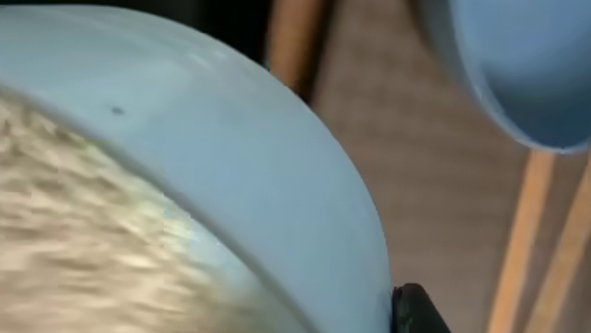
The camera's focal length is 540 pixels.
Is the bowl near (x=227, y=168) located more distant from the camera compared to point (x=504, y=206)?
nope
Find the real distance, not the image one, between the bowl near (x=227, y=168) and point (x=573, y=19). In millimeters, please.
about 302 millimeters
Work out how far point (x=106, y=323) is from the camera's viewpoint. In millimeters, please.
about 129 millimeters
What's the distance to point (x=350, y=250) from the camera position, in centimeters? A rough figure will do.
about 8 centimeters
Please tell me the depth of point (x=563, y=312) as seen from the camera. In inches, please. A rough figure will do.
about 15 inches
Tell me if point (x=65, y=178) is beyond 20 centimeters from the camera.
nope
